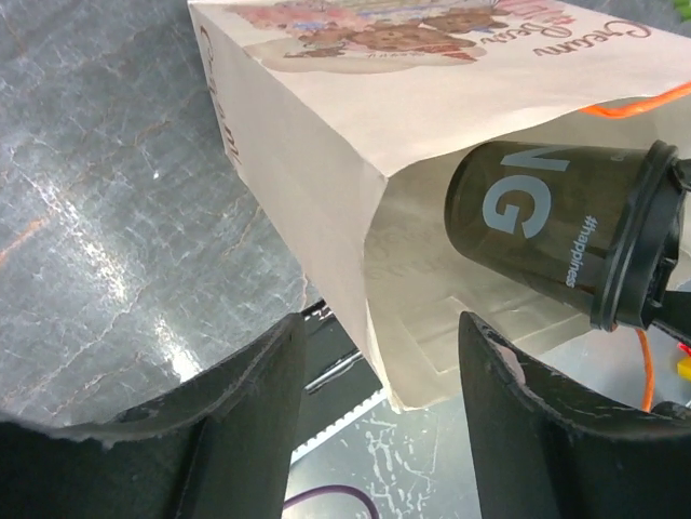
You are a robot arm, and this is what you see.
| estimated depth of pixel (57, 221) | 35.0 centimetres |
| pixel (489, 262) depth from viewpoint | 23.5 centimetres |
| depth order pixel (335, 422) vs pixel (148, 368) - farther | pixel (335, 422) |
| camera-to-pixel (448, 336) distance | 22.8 centimetres |
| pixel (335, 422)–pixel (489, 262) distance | 29.9 centimetres |
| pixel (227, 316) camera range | 41.1 centimetres |
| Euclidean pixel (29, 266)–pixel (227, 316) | 14.4 centimetres |
